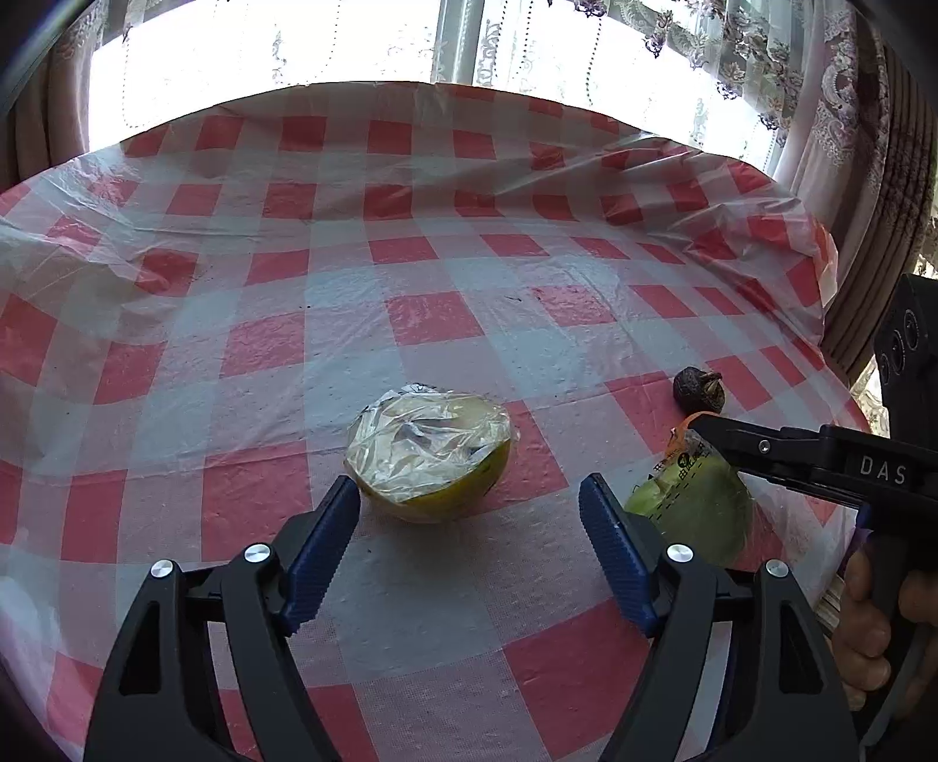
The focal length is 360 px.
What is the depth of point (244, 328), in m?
0.211
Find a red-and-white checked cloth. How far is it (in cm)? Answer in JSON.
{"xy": [213, 286], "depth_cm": 24.0}
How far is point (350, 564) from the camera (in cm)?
12.4
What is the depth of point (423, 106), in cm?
37.1
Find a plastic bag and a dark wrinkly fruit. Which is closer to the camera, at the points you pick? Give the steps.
Plastic bag: at (425, 451), depth ≈ 12.2 cm
Dark wrinkly fruit: at (698, 390), depth ≈ 19.0 cm
Compare the depths: 12.2 < 19.0
Answer: plastic bag
